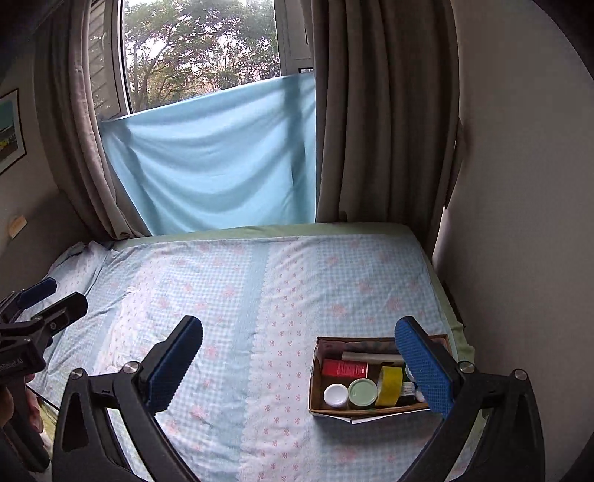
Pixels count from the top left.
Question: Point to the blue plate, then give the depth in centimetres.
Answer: Not in view

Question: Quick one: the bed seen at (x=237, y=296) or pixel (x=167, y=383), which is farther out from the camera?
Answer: bed seen at (x=237, y=296)

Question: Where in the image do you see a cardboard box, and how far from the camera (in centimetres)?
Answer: (x=316, y=386), 42cm

